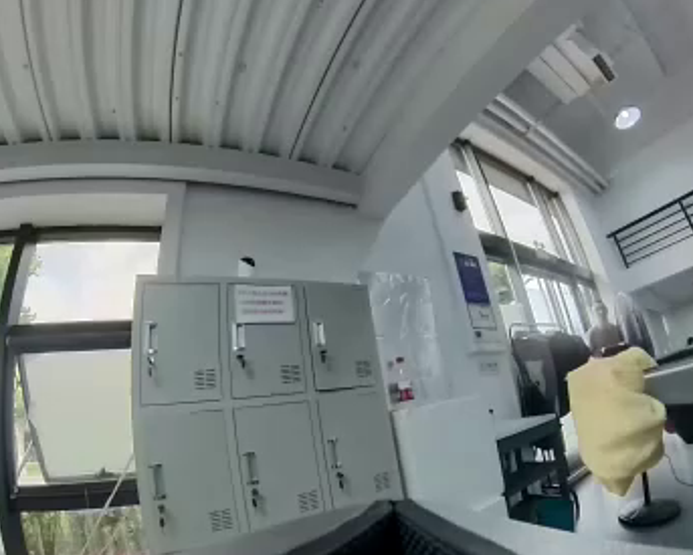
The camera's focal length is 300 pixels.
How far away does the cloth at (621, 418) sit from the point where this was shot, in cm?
About 14.1 cm.

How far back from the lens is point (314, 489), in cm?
Point (314, 489) sits about 88.3 cm away.

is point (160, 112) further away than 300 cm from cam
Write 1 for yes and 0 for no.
0

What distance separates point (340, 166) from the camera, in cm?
About 221.3 cm.

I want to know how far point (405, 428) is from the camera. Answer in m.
It's 1.075 m away.

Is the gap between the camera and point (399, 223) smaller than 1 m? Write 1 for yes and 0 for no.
0

